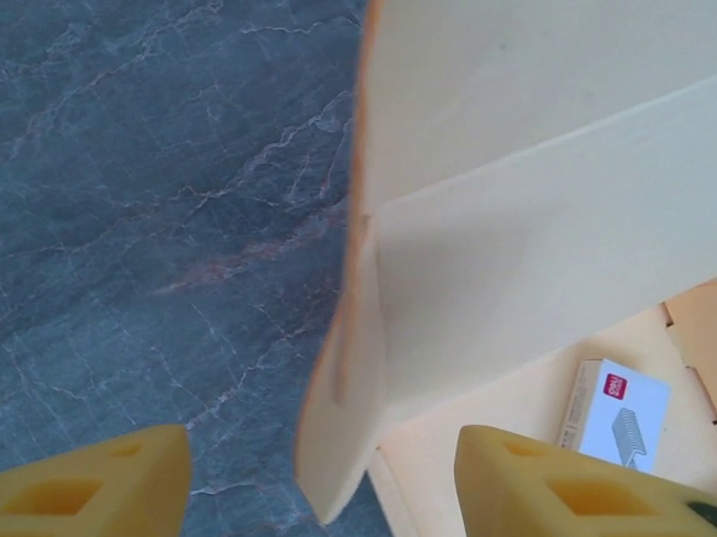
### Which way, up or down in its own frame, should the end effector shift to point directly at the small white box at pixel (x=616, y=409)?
Down.

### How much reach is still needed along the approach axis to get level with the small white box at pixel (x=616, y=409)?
8 cm.

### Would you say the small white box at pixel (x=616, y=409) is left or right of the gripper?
Right.

